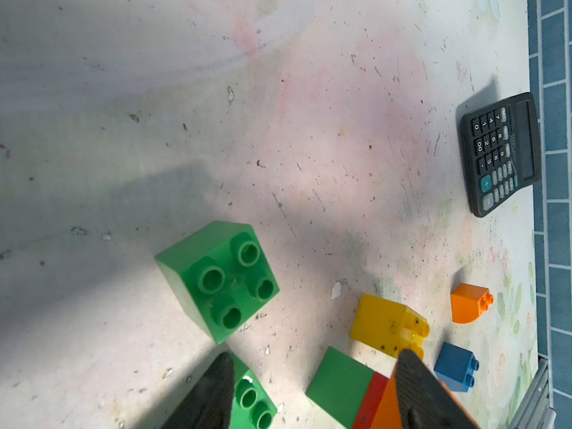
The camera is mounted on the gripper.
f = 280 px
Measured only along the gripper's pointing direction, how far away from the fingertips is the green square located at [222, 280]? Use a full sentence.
Counting only the direction the gripper points, the green square located at [222, 280] is ahead of the jaw tips by 1.7 centimeters.

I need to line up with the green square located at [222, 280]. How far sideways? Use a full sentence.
Taken left-right from the claw, the green square located at [222, 280] is located 3.4 centimeters to the left.

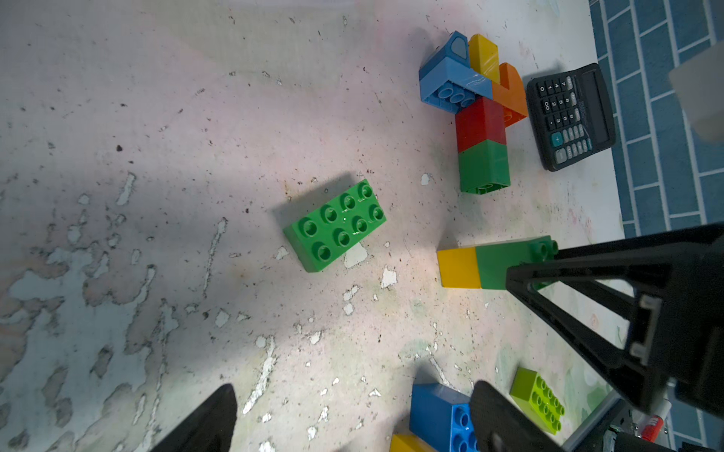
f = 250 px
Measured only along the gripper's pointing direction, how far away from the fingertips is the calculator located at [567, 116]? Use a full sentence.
Counting only the direction the gripper points, the calculator located at [567, 116] is ahead of the jaw tips by 32.7 centimeters.

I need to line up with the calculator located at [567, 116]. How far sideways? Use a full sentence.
Taken left-right from the claw, the calculator located at [567, 116] is located 29.9 centimeters to the right.

